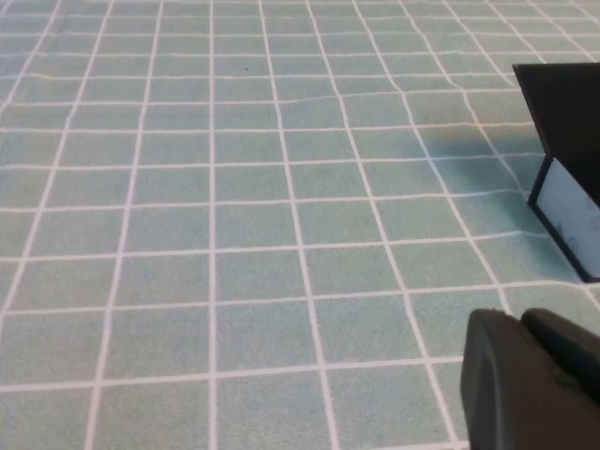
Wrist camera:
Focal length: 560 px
Between the case at (564, 151) and the spot at (259, 386), how far is it? Measure in cm. Just the number.
Answer: 21.1
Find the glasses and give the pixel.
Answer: Glasses not visible.
When you look at this picture and think about how far things are from the camera, which would you say is nearer, the spot at (506, 109) or the spot at (493, 178)?
Answer: spot at (493, 178)
